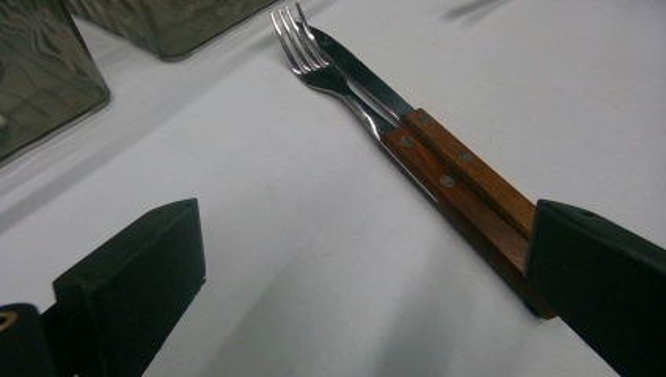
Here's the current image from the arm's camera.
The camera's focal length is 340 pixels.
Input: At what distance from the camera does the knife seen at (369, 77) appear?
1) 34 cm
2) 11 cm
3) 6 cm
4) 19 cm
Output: 4
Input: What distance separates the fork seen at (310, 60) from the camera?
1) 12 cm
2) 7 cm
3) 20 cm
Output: 3
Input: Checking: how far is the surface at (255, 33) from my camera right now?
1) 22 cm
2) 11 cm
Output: 1
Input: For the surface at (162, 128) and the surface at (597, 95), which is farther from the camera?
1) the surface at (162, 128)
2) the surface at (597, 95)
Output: 2
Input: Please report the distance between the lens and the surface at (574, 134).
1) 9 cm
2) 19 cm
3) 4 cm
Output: 2
